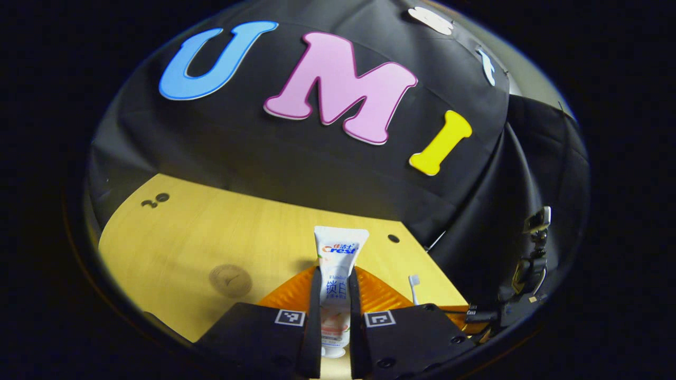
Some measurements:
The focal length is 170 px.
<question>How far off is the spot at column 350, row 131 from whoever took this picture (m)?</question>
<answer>0.432 meters.</answer>
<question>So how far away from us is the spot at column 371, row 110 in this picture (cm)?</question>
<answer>39.9 centimeters.</answer>
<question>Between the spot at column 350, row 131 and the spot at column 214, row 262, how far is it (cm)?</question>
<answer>49.6 centimeters.</answer>
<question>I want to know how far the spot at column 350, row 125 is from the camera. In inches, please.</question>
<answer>16.5 inches.</answer>
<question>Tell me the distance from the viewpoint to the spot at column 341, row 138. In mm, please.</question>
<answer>442 millimeters.</answer>
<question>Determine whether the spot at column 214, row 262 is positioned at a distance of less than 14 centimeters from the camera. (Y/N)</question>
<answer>N.</answer>
